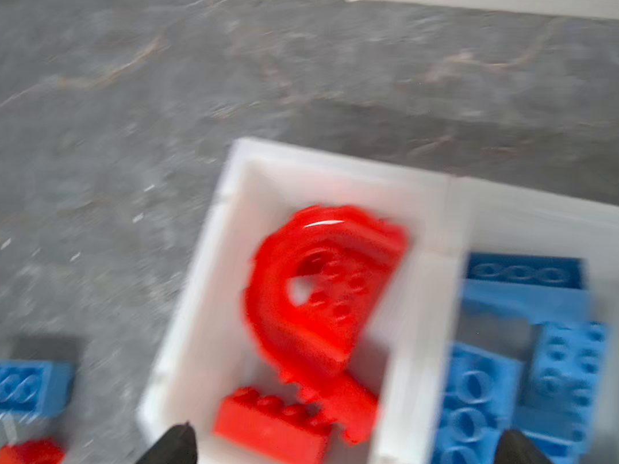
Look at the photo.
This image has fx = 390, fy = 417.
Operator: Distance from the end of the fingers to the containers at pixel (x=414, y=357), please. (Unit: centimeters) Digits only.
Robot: 7.5
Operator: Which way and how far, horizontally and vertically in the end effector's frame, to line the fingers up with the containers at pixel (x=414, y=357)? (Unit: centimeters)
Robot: 3.0 to the right, then 3.3 down
